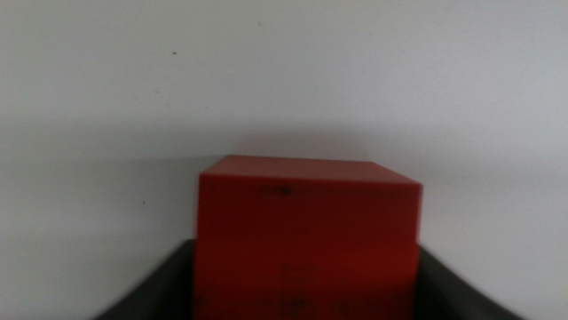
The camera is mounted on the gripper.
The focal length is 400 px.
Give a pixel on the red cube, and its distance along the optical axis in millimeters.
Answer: column 305, row 239, 95 millimeters
